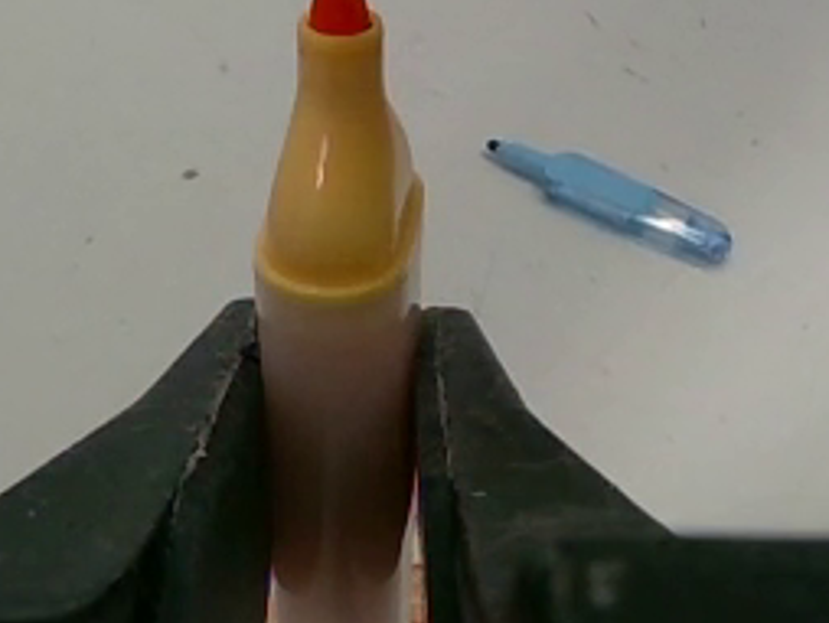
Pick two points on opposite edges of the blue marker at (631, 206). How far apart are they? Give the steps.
True size: about 11.7 cm
Edge pixels: (487, 143), (729, 249)
Apparent size = sqrt((729 - 487)^2 + (249 - 143)^2) = 264 px
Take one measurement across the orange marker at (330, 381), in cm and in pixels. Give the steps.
True size: about 1.4 cm
Edge pixels: (264, 379), (408, 384)
Apparent size = sqrt((408 - 264)^2 + (384 - 379)^2) = 144 px
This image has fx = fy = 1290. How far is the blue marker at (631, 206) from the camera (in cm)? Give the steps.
Distance from the camera = focal length * true size / apparent size = 1290 * 11.7 / 264 = 57.2 cm
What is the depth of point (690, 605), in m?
0.03
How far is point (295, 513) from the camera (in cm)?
13.4
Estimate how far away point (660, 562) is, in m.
0.04
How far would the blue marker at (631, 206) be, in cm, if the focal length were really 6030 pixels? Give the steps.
Distance from the camera = focal length * true size / apparent size = 6030 * 11.7 / 264 = 267.2 cm
